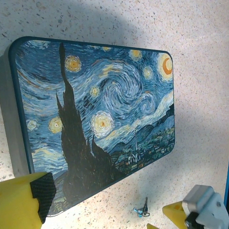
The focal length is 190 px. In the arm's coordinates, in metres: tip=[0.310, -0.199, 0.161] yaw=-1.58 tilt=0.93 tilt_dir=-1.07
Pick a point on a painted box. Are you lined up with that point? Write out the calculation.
Painted box: pixel (94, 110)
Where the gripper would land if lowered vertically: (70, 153)
Gap right in the image ≈ 0.021 m
Gap up in the image ≈ 0.033 m
Image right, in the arm's axes = (cos(yaw), sin(yaw)) = (cos(-1.58), sin(-1.58)) = (-0.009, -1.000)
Image up, in the arm's axes = (-sin(yaw), cos(yaw)) = (1.000, -0.009)
Move = gap right × image right + gap up × image up = 0.021 × (-0.009, -1.000) + 0.033 × (1.000, -0.009) = (0.033, -0.021) m
Goal = tip + move = (0.310, -0.199) + (0.033, -0.021) = (0.343, -0.220) m
Distance to move = √(0.033² + (-0.021)²) = 0.039 m
Lined up (within 0.02 m)? 0.039 ≥ 0.02, so no
